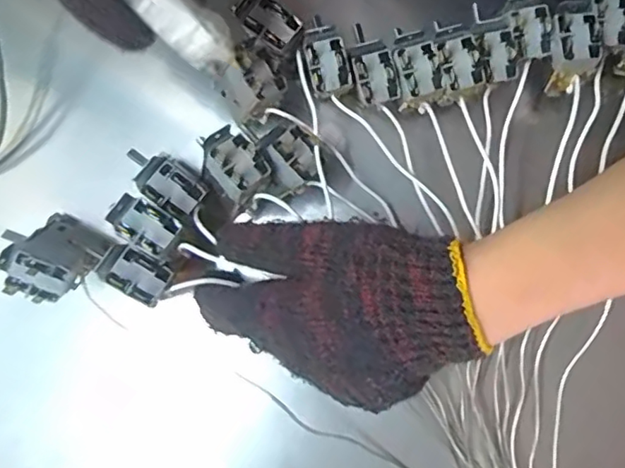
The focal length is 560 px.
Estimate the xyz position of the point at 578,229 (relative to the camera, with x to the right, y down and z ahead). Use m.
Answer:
(0.135, -0.001, 0.274)

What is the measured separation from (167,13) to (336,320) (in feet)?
0.545

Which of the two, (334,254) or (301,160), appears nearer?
(334,254)

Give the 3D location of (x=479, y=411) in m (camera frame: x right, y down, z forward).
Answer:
(0.102, 0.106, 0.348)

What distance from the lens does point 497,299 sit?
278 millimetres

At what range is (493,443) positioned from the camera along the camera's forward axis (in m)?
0.347

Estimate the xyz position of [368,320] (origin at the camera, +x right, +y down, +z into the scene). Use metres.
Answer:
(0.029, 0.042, 0.283)

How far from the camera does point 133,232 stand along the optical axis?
31.8 cm

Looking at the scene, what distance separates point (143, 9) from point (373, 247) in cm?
15.6

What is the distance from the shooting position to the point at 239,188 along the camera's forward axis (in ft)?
1.012

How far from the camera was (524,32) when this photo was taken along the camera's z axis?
0.995ft

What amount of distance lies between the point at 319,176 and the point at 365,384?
0.372ft

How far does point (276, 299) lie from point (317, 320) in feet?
0.080

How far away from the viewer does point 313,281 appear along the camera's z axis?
28.8 centimetres

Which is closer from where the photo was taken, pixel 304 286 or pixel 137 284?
pixel 304 286

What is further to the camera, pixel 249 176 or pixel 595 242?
pixel 249 176

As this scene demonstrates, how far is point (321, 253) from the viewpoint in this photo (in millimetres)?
290

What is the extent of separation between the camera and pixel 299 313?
29.0cm

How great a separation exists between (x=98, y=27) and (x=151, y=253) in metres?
0.121

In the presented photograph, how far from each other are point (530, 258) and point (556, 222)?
0.026m

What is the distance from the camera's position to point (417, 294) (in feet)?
0.899
